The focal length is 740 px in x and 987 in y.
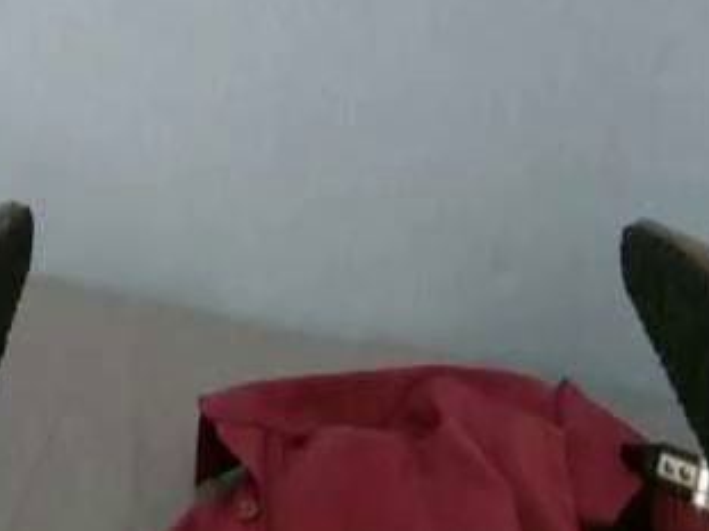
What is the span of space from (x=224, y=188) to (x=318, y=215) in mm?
93

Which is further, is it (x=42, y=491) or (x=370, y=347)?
(x=370, y=347)

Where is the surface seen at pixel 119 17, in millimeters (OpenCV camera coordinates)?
(-215, -171, 649)

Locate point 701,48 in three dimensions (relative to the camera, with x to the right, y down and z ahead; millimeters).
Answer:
(311, -148, 707)

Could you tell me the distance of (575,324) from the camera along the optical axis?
78.6 cm

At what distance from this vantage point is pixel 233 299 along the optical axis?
2.454 ft

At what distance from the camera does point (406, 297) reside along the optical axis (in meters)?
0.761

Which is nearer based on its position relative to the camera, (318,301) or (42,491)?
(42,491)

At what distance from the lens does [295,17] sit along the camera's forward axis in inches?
26.21

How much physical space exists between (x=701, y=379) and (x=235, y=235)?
63.4cm

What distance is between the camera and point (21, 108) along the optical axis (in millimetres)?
668

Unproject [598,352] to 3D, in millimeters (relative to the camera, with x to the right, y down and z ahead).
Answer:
(247, 66, 797)

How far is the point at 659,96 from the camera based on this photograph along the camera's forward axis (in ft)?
2.355

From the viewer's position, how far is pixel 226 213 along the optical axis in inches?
28.17

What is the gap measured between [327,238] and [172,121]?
173 millimetres

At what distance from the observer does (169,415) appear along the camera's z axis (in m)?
0.524

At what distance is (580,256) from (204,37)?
1.313 ft

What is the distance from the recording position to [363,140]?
2.309 ft

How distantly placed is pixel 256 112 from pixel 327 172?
0.080 meters

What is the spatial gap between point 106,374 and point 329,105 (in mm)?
283
